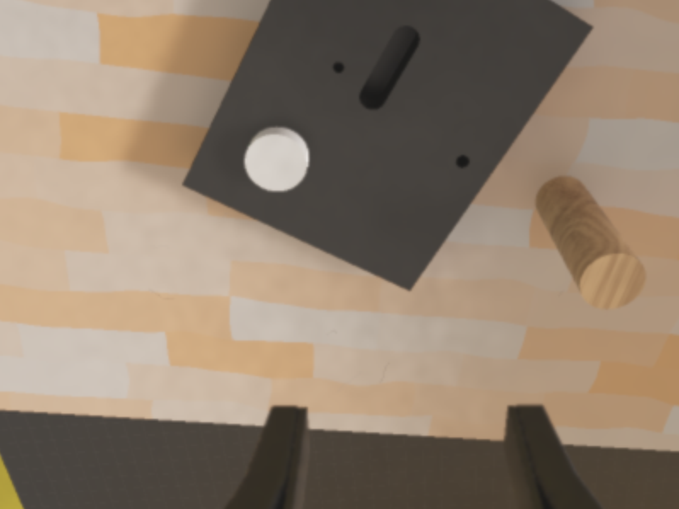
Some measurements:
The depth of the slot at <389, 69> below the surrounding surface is 2 centimeters.
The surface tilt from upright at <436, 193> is 90 deg.
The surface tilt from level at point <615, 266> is 0 deg.
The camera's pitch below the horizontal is 59 deg.
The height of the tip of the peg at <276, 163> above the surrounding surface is 1 centimeter.
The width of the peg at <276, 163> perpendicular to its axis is 3 centimeters.
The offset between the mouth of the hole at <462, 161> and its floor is 1 centimeter.
